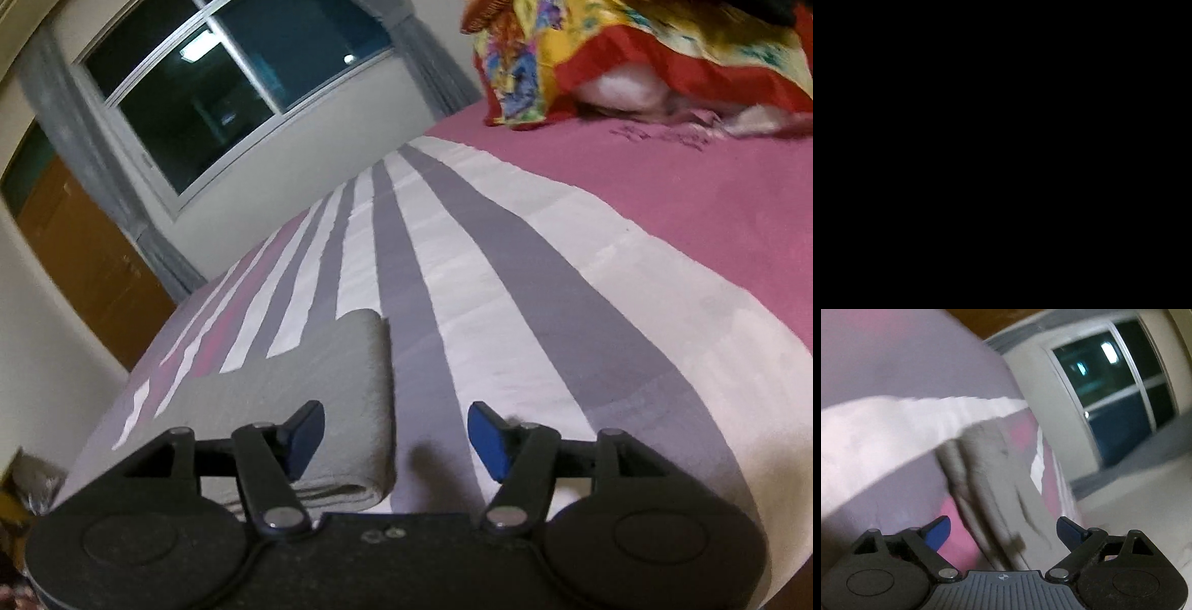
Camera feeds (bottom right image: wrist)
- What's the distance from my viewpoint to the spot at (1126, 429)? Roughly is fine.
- Approx. 202 centimetres
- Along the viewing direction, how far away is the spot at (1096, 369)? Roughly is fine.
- Approx. 186 centimetres
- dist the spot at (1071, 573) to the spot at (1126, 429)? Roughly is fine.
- Approx. 250 centimetres
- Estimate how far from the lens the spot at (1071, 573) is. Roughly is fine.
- Approx. 6 centimetres
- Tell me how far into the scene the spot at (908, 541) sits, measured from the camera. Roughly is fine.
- Approx. 8 centimetres
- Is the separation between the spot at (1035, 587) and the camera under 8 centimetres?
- Yes
